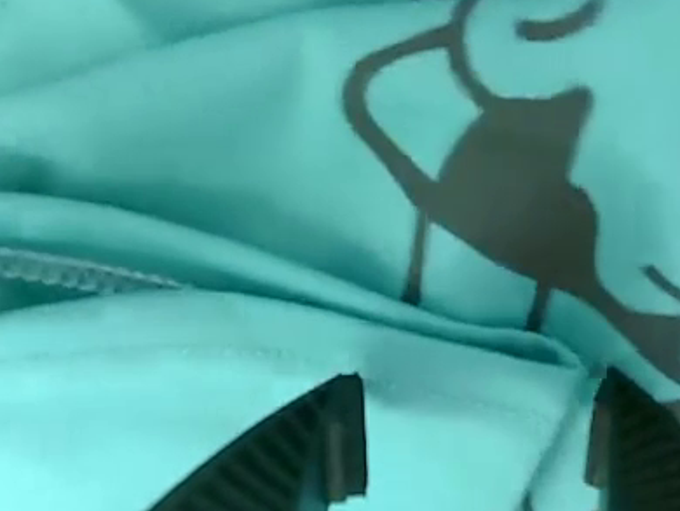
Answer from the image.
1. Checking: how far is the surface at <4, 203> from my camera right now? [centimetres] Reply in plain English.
About 11.8 cm from the camera.
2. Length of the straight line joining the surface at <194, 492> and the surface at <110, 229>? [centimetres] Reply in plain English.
Roughly 4.2 cm in a straight line.
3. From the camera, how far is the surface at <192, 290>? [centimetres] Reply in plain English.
12.4 cm or so.
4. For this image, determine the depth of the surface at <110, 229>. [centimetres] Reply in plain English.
12.1 cm.
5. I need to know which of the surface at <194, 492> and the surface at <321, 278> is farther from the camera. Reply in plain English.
The surface at <321, 278>.
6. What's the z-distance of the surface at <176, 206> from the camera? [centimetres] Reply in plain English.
12.5 cm from the camera.
